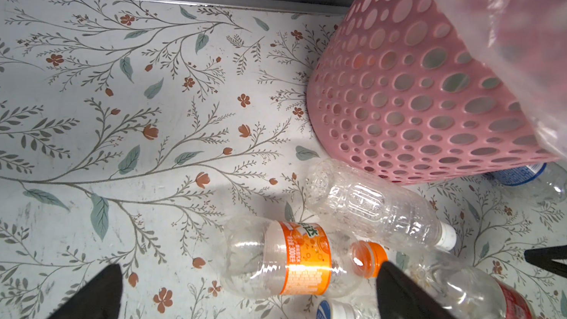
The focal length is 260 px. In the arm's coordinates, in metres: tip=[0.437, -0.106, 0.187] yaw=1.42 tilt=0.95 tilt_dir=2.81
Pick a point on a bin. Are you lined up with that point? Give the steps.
Bin: at (417, 80)
Where the gripper would land, going straight down: (202, 274)
Gap right in the picture ≈ 0.131 m
Gap up in the picture ≈ 0.116 m
Picture right, in the arm's axes = (cos(yaw), sin(yaw)) = (cos(1.42), sin(1.42)) = (0.150, 0.989)
Picture up, in the arm's axes = (-sin(yaw), cos(yaw)) = (-0.989, 0.150)
Move = gap right × picture right + gap up × picture up = 0.131 × (0.150, 0.989) + 0.116 × (-0.989, 0.150) = (-0.095, 0.147) m
Goal = tip + move = (0.437, -0.106) + (-0.095, 0.147) = (0.342, 0.041) m
Length of the move = √((-0.095)² + 0.147²) = 0.175 m
Lined up (within 0.02 m)? 0.175 ≥ 0.02, so no
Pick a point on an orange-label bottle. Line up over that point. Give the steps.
Orange-label bottle: at (281, 259)
Where the gripper would land, going straight down: (202, 274)
Gap right in the picture ≈ 0.058 m
Gap up in the picture ≈ 0.010 m
Picture right, in the arm's axes = (cos(yaw), sin(yaw)) = (cos(1.42), sin(1.42)) = (0.150, 0.989)
Picture up, in the arm's axes = (-sin(yaw), cos(yaw)) = (-0.989, 0.150)
Move = gap right × picture right + gap up × picture up = 0.058 × (0.150, 0.989) + 0.010 × (-0.989, 0.150) = (-0.001, 0.059) m
Goal = tip + move = (0.437, -0.106) + (-0.001, 0.059) = (0.436, -0.047) m
Length of the move = √((-0.001)² + 0.059²) = 0.059 m
Lined up before the move (within 0.02 m)? 0.059 ≥ 0.02, so no
